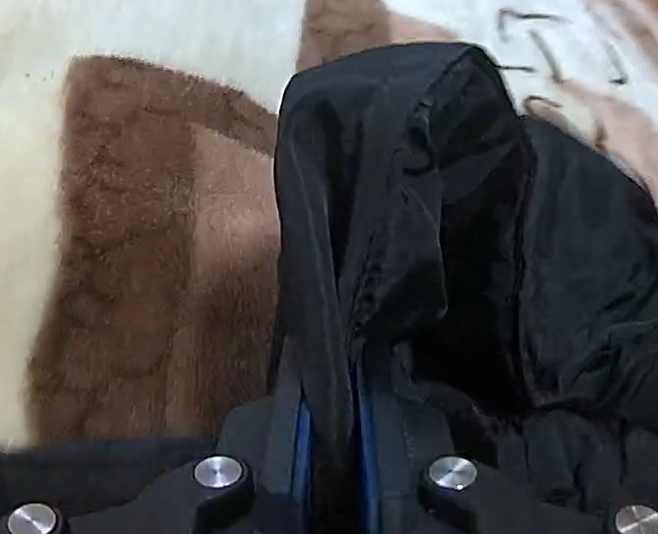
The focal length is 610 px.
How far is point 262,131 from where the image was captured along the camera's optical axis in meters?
0.296

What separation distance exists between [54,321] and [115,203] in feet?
0.185

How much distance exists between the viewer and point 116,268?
0.236 meters

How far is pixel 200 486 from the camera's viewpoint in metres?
0.079

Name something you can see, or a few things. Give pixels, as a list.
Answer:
- large black garment (542, 294)

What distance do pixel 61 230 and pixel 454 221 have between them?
0.161 meters

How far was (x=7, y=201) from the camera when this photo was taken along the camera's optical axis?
22.6cm

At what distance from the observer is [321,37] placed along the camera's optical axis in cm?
35.0

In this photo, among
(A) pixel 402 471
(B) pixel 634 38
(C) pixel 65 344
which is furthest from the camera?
(B) pixel 634 38

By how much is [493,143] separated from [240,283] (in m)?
0.143

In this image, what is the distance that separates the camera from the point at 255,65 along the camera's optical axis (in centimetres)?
31.6

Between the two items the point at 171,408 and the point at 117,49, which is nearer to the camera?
the point at 171,408

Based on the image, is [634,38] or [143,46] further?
[634,38]

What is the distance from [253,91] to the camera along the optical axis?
30.6 centimetres

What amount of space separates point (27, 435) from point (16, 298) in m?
0.053

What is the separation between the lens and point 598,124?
0.445 m

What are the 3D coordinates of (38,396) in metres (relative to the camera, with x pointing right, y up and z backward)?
(-0.110, -0.052, -0.210)

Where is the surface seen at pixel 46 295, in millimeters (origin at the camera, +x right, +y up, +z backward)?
(-111, -14, -221)
